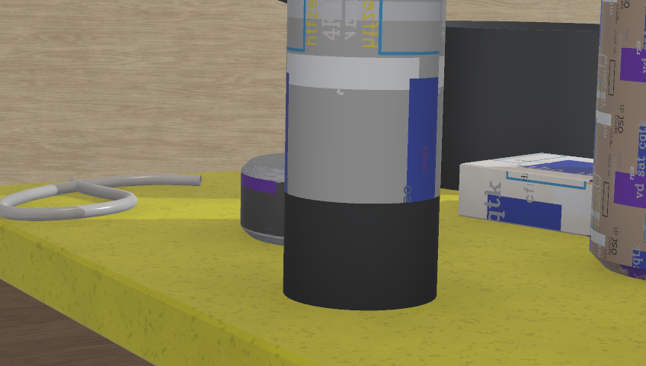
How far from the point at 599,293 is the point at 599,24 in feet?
1.354

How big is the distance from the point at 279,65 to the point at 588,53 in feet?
10.277

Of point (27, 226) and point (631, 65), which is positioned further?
point (27, 226)

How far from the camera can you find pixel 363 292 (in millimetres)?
515

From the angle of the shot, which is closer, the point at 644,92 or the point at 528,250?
the point at 644,92

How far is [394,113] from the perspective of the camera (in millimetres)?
507

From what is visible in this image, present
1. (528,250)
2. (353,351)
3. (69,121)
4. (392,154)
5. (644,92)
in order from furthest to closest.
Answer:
(69,121)
(528,250)
(644,92)
(392,154)
(353,351)

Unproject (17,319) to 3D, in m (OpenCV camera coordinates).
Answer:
(-0.732, 0.328, 3.351)

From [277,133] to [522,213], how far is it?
10.627 feet

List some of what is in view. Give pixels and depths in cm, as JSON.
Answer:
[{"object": "box", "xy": [529, 191], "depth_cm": 69.7}]

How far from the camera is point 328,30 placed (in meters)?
0.505

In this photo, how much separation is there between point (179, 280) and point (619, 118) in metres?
0.192

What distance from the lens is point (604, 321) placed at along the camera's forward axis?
507mm

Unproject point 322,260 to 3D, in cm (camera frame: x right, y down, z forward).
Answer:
(0.0, 2.9, 51.7)

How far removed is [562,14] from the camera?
12.693ft

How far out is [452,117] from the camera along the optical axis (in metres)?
0.814

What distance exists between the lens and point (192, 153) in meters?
3.941

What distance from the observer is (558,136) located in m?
0.797
